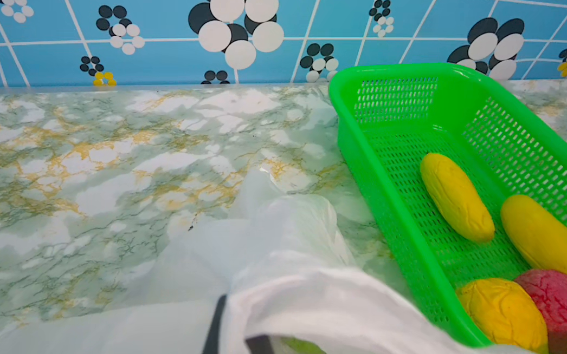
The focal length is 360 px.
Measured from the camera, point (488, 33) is 70.1 centimetres away.
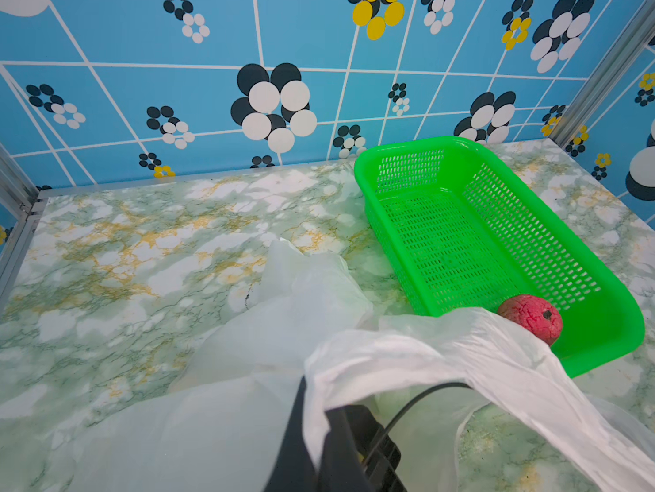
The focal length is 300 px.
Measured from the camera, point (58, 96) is 41.9 centimetres away.
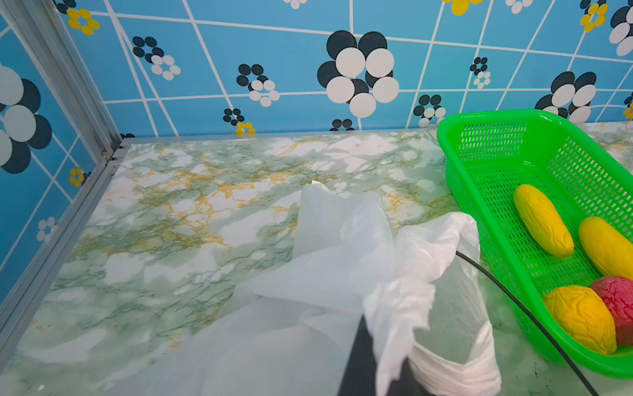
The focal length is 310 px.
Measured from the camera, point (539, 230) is 41.4 centimetres away.
